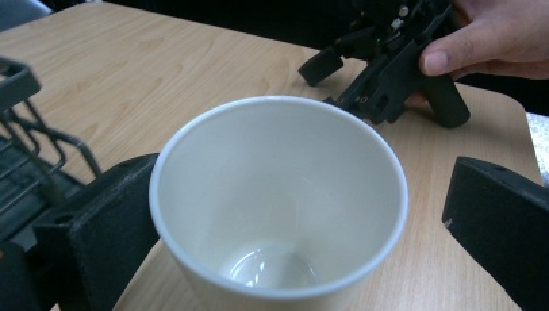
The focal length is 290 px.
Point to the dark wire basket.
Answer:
(18, 130)

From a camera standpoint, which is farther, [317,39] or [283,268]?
[317,39]

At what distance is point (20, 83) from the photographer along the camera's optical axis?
0.380ft

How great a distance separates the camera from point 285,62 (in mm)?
337

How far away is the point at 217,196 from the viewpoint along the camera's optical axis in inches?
4.61

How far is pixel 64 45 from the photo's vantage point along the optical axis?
0.353 metres

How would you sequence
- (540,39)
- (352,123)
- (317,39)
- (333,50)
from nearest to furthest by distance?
(352,123), (540,39), (333,50), (317,39)

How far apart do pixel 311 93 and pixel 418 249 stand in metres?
0.176

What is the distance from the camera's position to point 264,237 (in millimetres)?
160

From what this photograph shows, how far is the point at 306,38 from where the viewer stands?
1135 millimetres

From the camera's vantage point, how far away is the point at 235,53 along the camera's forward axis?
35.0 cm

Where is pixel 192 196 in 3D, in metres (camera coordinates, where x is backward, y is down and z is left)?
(-0.101, 0.014, 0.028)

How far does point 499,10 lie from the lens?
0.588 feet

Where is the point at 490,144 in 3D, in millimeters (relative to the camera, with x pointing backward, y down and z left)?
(-248, -10, -185)

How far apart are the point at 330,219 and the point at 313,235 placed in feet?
0.050

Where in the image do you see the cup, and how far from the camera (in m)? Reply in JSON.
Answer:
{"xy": [275, 211], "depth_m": 0.146}

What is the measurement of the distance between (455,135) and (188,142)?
24.6cm

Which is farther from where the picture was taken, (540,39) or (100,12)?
(100,12)

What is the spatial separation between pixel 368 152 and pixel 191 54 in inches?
11.51
